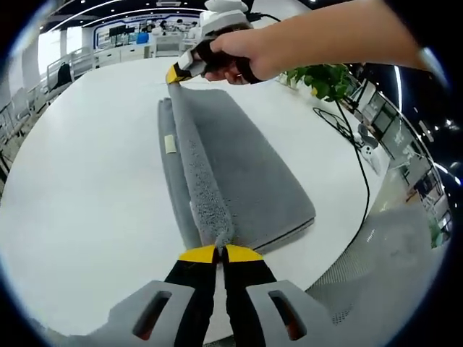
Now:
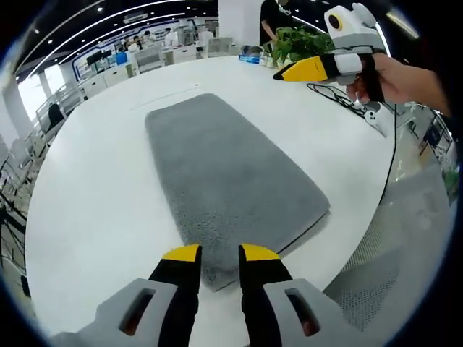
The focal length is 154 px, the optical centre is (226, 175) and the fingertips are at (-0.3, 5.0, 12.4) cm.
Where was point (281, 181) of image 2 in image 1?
[274, 182]
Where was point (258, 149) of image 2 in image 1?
[259, 150]
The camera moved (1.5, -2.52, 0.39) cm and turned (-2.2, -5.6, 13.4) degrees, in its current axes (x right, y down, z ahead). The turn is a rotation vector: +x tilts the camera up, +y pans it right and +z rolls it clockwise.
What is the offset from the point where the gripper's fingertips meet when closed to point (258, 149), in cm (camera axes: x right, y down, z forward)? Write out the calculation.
Match in image 1: (259, 150)
Lens distortion: small
Without the rotation = (259, 150) rotated by (2.2, 5.6, -13.4) degrees = (268, 134)
Shift in y = 134 - 149 = -15 px
Pixels from centre = 134 - 175 = -41 px
Depth = (focal length × move down - pixels from centre × move ahead) / shift = (154 × (-2.52) - (-41) × 0.39) / (-15) = (-388.08 - (-15.99)) / (-15) = -372.09 / (-15) = 24.8 cm
Right of the camera ≈ 5.3 cm
Down from the camera ≈ -4.4 cm
Offset = (right, down, depth) - fingertips = (5.3, -4.4, 24.8) - (-0.3, 5.0, 12.4) = (5.6, -9.4, 12.4) cm
Would closing now pinch that exact spot? no
